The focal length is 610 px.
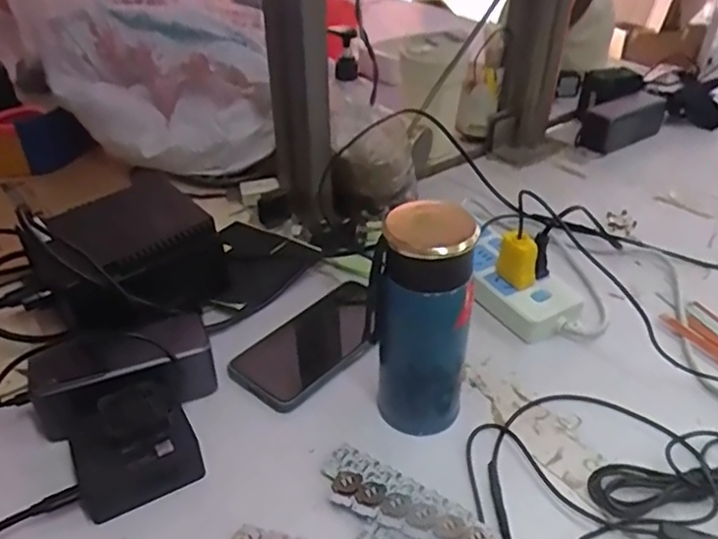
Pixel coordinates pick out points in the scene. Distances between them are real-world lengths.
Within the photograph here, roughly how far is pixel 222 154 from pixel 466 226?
1.467 ft

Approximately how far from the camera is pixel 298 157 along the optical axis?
652 millimetres

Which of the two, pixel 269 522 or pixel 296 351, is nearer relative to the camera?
pixel 269 522

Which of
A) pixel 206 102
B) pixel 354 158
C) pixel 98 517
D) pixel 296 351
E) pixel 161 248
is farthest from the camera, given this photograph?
pixel 206 102

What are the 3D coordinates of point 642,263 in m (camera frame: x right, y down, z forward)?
(0.294, -0.007, 0.631)

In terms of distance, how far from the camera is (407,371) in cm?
43.6

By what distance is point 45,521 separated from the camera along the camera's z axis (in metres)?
0.399

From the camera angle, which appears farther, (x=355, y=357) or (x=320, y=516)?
(x=355, y=357)

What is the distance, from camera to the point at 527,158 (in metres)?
0.844

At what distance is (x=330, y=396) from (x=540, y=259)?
23.4 cm

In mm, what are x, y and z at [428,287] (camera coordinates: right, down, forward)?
(44, 12, 385)

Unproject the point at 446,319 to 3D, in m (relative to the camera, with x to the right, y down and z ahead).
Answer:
(0.057, 0.032, 0.398)

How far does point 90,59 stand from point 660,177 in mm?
747

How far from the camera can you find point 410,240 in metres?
0.375

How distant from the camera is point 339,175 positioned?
0.634m

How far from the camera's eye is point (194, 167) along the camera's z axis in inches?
30.39

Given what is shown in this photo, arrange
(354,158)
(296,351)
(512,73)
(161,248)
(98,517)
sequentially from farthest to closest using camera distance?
(512,73), (354,158), (296,351), (161,248), (98,517)

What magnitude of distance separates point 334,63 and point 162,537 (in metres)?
0.509

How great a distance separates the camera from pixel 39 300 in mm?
521

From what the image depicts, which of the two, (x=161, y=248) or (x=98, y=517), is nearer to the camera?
(x=98, y=517)

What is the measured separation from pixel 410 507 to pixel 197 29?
614 mm

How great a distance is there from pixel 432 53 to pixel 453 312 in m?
0.483

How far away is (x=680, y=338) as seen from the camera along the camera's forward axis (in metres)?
0.538
